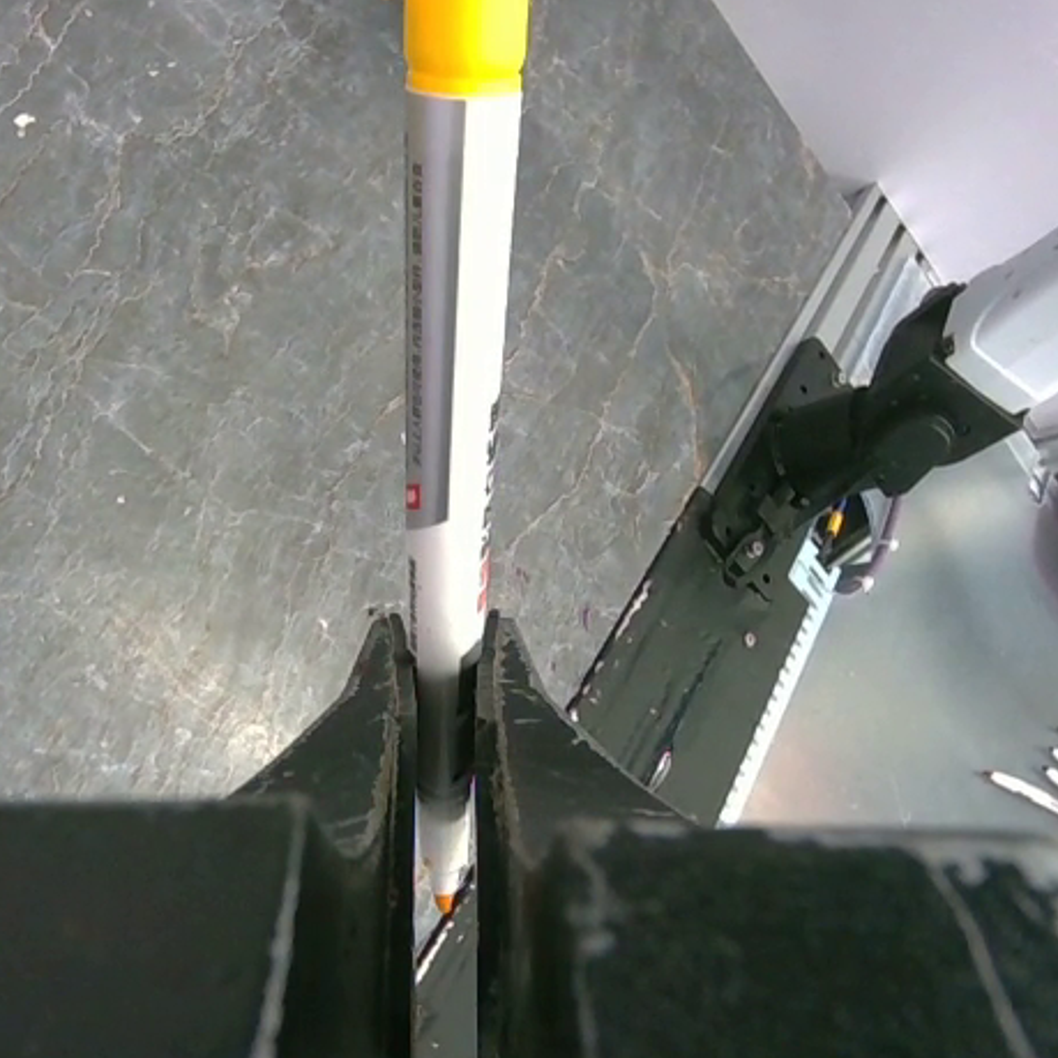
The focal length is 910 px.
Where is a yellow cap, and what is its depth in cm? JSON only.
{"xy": [466, 10], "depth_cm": 7.6}
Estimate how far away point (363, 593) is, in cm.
39.7
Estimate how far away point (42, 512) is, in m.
0.329
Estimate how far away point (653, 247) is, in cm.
56.1
